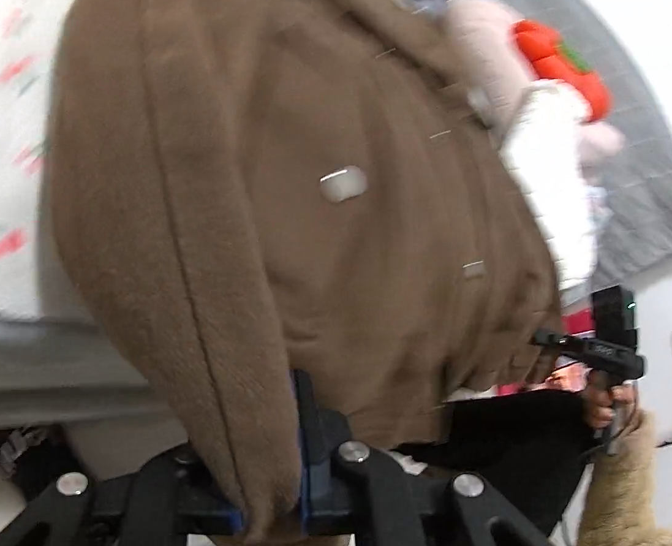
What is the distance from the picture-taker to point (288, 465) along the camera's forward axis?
0.237 feet

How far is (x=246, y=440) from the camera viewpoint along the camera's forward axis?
7.0 centimetres

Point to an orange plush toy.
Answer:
[563,62]

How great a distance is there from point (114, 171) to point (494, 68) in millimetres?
1059

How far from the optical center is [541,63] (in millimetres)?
815

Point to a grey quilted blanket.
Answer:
[640,156]

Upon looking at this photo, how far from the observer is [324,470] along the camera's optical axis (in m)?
0.08

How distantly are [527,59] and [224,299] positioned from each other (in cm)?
113.7

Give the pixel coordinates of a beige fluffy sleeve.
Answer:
(622, 486)

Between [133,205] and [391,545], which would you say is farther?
[133,205]

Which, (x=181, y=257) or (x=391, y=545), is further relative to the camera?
(x=181, y=257)

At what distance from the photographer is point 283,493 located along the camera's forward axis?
71 mm

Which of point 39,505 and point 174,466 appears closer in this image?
point 39,505

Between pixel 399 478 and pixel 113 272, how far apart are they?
78 millimetres

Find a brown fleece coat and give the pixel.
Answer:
[285,174]

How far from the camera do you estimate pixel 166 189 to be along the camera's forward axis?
2.92 inches

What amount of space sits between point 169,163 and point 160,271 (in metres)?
0.03

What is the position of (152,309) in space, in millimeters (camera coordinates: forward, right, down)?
(71, -38, 7)

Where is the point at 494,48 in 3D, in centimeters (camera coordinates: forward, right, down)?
(85.1, 47.1, -62.5)

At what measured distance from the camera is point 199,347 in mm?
71

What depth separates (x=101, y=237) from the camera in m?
0.07
